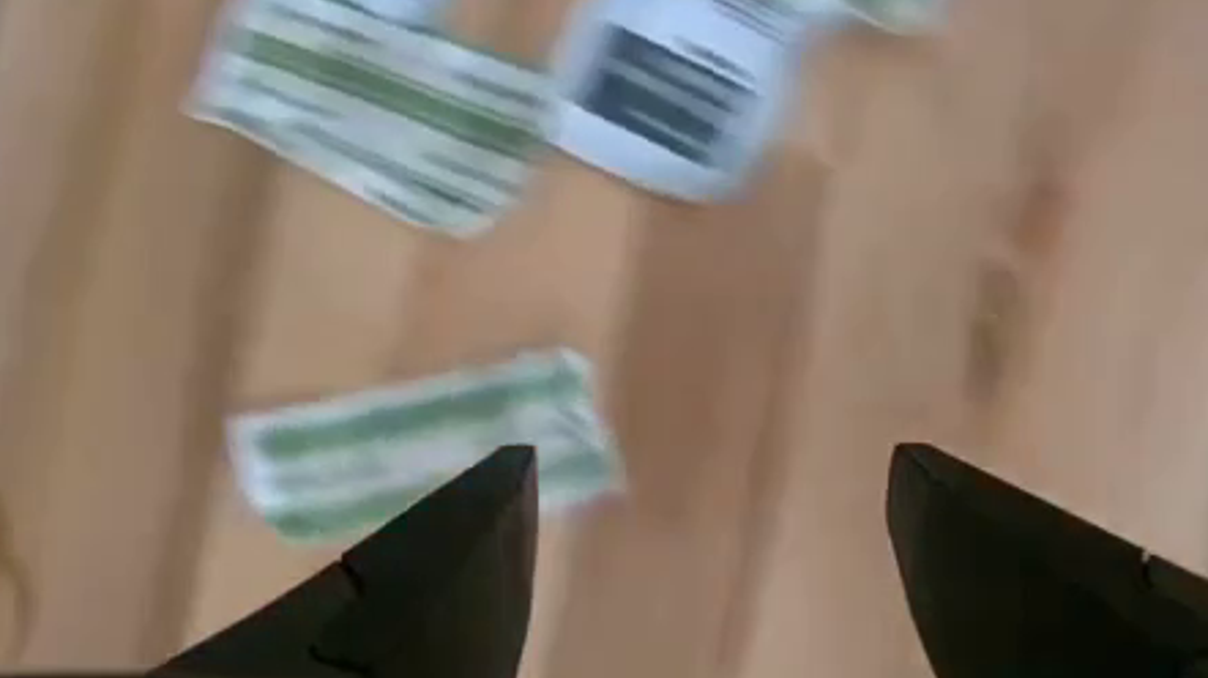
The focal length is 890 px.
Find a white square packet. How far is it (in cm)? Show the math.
Location: (676, 77)
Opposite edges: (575, 16), (782, 120)
Size in the image = sqrt((782 - 575)^2 + (120 - 16)^2) = 232 px
Physical size: about 5.3 cm
Depth = focal length * physical size / size in the image = 890 * 5.3 / 232 = 20.3 cm
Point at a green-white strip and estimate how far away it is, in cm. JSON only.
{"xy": [422, 441], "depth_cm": 20.5}
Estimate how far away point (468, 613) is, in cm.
7.6
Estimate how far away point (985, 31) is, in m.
0.19
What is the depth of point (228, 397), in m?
0.21
